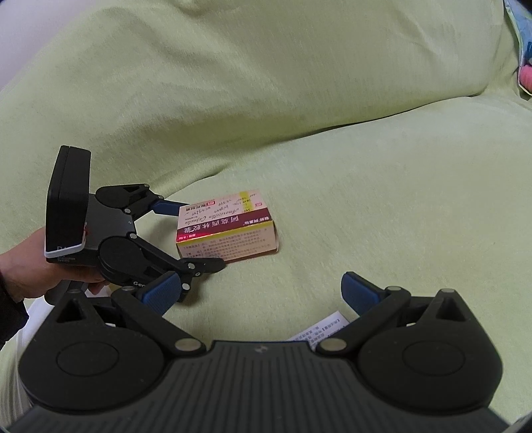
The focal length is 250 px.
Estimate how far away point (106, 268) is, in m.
0.18
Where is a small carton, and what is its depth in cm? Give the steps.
Location: (229, 227)
Edges: (176, 240), (271, 218)
Apparent size = sqrt((271 - 176)^2 + (240 - 218)^2) = 98 px
True size ≈ 9.5 cm
Depth = focal length * true size / apparent size = 250 * 9.5 / 98 = 24.2 cm
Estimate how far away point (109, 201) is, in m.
0.23
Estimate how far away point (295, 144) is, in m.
0.44
